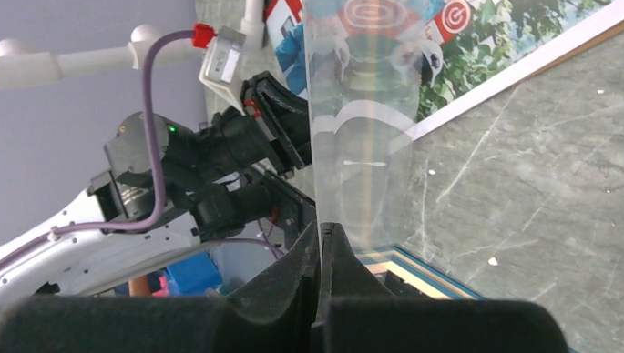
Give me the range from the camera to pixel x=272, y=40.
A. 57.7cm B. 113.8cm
A.
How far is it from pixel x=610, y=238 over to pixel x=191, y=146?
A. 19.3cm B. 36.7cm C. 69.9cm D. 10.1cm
B.
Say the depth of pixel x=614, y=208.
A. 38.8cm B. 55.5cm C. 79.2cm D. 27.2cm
D.
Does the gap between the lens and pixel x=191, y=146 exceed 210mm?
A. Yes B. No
A.
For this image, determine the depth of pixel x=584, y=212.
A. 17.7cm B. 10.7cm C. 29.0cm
C.
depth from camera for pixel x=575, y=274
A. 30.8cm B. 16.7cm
A.
